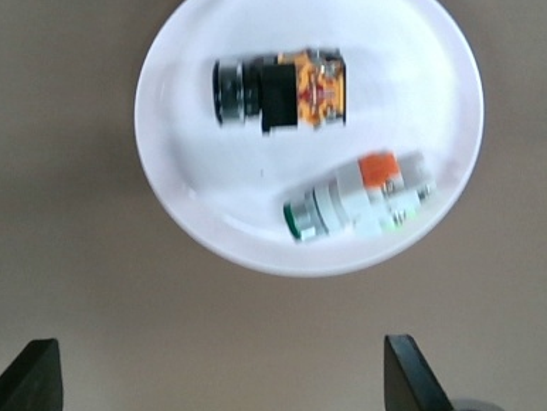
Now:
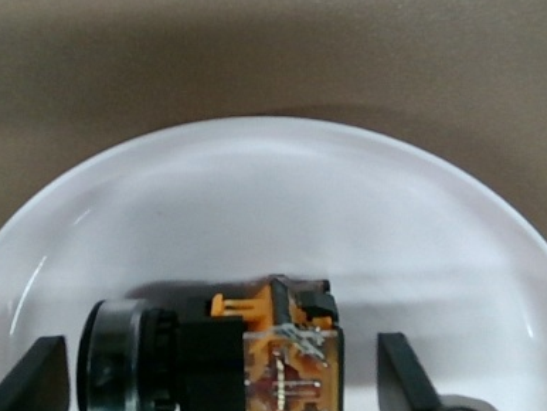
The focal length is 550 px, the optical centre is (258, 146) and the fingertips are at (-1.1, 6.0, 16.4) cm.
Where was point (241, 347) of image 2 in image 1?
[294, 74]
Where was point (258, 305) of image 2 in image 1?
[302, 57]
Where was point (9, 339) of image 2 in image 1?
[172, 82]
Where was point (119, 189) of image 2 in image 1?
out of view
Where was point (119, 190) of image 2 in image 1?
out of view
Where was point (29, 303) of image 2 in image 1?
[181, 63]
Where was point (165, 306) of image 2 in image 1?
[253, 61]
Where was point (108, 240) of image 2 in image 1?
[220, 29]
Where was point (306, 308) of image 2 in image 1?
[327, 57]
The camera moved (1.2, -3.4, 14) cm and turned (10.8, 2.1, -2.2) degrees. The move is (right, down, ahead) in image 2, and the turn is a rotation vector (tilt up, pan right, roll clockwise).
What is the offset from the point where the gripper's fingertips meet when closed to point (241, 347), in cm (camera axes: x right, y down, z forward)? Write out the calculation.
Match in image 1: (294, 74)
Lens distortion: small
Corrected for the turn = (294, 74) rotated by (-10.8, -2.1, 2.2) degrees = (274, 179)
Disparity in y = 179 − 347 = -168 px
Pixels from centre = 179 − 146 = 33 px
Depth = (focal length × move down − pixels from centre × move ahead) ÷ disparity = (550 × (-3.4) − 33 × 14) ÷ (-168) = (-1870 − 462) ÷ (-168) = -2332 ÷ (-168) = 13.9 cm
Right of the camera = (x − centre x) × depth ÷ focal length = (241 − 258) × 13.9 ÷ 550 = -0.4 cm
Down from the camera = (y − centre y) × depth ÷ focal length = (347 − 146) × 13.9 ÷ 550 = 5.1 cm
Offset = (right, down, depth) − fingertips = (-0.4, 5.1, 13.9) − (-1.1, 6.0, 16.4) = (0.7, -0.9, -2.5) cm
Is that point where the fingertips would close? maybe
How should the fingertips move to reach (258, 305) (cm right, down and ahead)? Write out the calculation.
Match in image 1: (302, 57)
Lens distortion: small
Corrected for the turn = (302, 57) rotated by (-10.8, -2.1, 2.2) degrees = (283, 163)
Disparity in y = 163 − 305 = -142 px
Pixels from centre = 163 − 146 = 17 px
Depth = (focal length × move down − pixels from centre × move ahead) ÷ disparity = (550 × (-3.4) − 17 × 14) ÷ (-142) = (-1870 − 238) ÷ (-142) = -2108 ÷ (-142) = 14.8 cm
Right of the camera = (x − centre x) × depth ÷ focal length = (258 − 258) × 14.8 ÷ 550 = 0.0 cm
Down from the camera = (y − centre y) × depth ÷ focal length = (305 − 146) × 14.8 ÷ 550 = 4.3 cm
Offset = (right, down, depth) − fingertips = (0.0, 4.3, 14.8) − (-1.1, 6.0, 16.4) = (1.1, -1.7, -1.6) cm
Is that point where the fingertips would close? no
